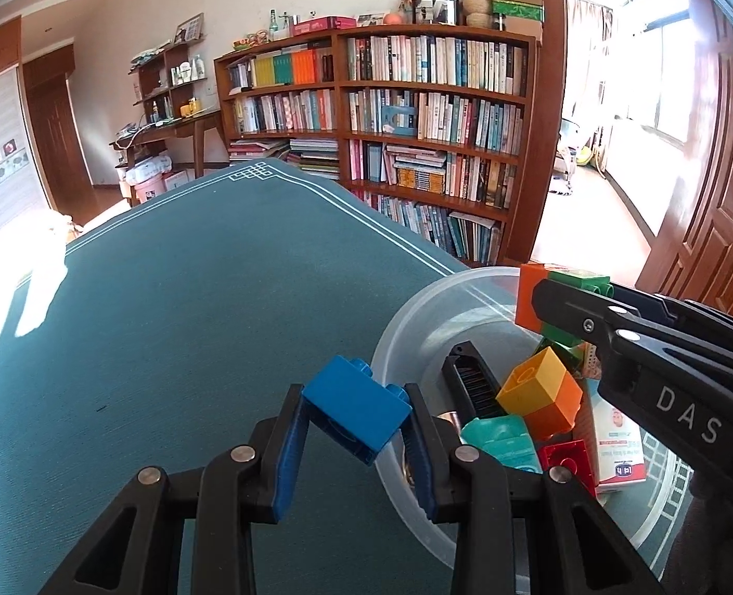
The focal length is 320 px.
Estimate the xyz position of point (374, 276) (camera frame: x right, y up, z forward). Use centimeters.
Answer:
(0.7, 1.8, 27.4)

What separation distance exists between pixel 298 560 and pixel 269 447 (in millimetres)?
100

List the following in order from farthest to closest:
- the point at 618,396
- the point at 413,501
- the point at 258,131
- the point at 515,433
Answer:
the point at 258,131
the point at 515,433
the point at 413,501
the point at 618,396

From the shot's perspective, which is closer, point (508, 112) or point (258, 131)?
point (508, 112)

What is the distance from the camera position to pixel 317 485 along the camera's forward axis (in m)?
0.15

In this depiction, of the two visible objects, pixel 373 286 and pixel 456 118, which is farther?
pixel 456 118

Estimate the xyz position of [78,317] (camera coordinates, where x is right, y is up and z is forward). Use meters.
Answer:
(-0.297, -0.017, 0.231)

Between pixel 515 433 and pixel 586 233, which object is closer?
pixel 515 433

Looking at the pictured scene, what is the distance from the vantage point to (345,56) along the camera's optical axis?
42.80 inches

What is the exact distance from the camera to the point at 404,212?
147.2 centimetres

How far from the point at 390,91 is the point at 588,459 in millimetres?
1394

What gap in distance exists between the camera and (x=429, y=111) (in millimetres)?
1122

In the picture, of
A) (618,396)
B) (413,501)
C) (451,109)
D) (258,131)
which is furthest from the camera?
(258,131)

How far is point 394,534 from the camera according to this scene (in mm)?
129

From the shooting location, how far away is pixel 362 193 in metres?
1.49

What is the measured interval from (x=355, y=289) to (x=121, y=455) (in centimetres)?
21.9

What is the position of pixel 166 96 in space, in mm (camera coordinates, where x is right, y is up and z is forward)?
(-1379, 1453, 1600)

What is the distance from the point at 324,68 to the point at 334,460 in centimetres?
154.7

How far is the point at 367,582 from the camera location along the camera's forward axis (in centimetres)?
10.9

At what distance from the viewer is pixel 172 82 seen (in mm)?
1486

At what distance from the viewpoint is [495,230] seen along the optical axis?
1304 millimetres

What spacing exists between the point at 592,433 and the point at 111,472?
298 mm

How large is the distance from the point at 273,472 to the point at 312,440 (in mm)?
108
